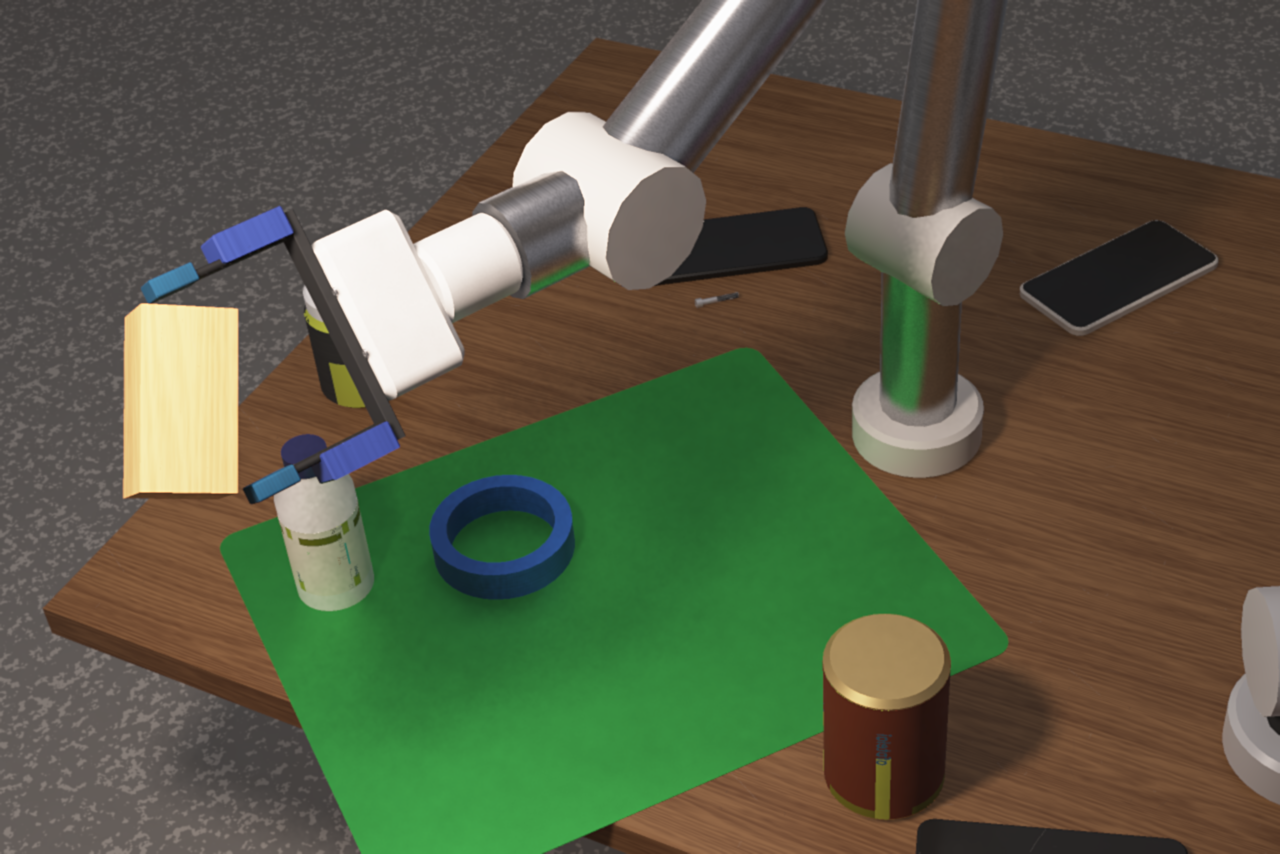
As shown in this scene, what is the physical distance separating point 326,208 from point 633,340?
1.344m

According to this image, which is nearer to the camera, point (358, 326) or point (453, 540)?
point (358, 326)

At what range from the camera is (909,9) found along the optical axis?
310.8 cm

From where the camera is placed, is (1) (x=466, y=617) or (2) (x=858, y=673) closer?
(2) (x=858, y=673)

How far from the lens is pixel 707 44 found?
1054mm

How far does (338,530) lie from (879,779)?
15.65 inches

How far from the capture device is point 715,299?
1580 millimetres

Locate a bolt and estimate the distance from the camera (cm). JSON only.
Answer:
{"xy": [715, 299], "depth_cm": 158.0}

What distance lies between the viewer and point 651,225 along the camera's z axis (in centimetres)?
103.8

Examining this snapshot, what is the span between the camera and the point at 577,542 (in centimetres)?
139.1

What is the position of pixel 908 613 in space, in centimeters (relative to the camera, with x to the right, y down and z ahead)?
(17.9, 12.4, 131.9)

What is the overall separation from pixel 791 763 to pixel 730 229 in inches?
21.96

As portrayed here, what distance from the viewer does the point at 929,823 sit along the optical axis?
118.1 cm

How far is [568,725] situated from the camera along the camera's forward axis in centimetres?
126.6

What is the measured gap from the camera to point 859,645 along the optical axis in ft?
3.789

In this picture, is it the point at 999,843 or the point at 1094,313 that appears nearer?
the point at 999,843

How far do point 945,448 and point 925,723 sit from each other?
30.5 cm

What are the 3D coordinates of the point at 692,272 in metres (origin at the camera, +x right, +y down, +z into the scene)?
(0.043, -0.125, 1.605)
